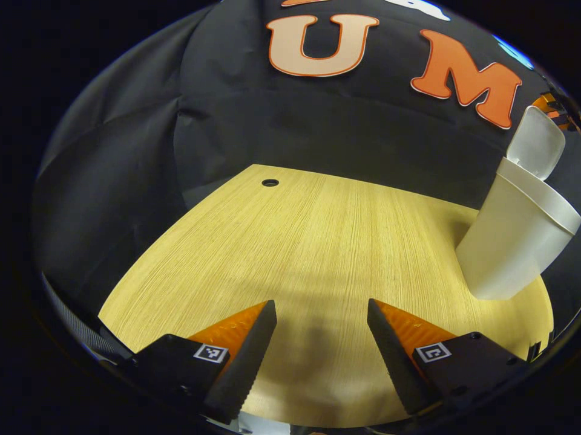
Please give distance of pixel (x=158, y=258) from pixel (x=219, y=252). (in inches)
~5 in
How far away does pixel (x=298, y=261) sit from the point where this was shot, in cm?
~32 cm
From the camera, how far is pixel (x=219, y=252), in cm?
~33 cm
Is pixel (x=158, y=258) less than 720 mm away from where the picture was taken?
yes
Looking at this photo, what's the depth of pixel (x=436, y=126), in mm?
~410 mm
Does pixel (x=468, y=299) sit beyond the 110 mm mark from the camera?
yes
